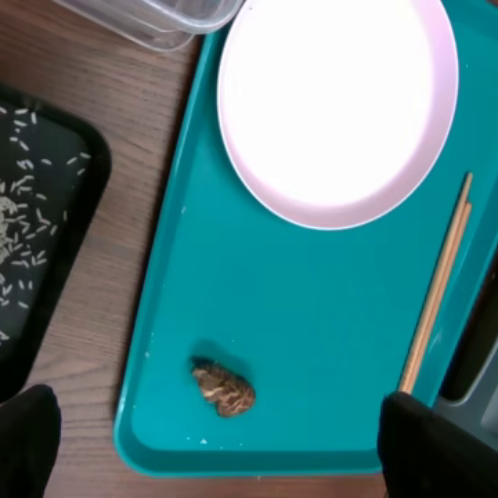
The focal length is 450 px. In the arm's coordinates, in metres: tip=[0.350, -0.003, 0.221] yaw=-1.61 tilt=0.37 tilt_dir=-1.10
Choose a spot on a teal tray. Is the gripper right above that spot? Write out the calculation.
Teal tray: at (277, 298)
Spot straight below the gripper: (112, 210)
Gap right in the image ~ 0.126 m
Gap up in the image ~ -0.079 m
Image right, in the arm's axes = (cos(yaw), sin(yaw)) = (cos(-1.61), sin(-1.61)) = (-0.039, -0.999)
Image up, in the arm's axes = (-sin(yaw), cos(yaw)) = (0.999, -0.039)
Move = gap right * image right + gap up * image up = 0.126 * (-0.039, -0.999) + (-0.079) * (0.999, -0.039) = (-0.084, -0.123) m
Target = tip + move = (0.350, -0.003) + (-0.084, -0.123) = (0.266, -0.126) m
Length of the move = sqrt((-0.084)**2 + (-0.123)**2) = 0.149 m
Lined up (within 0.02 m)? 0.149 >= 0.02, so no
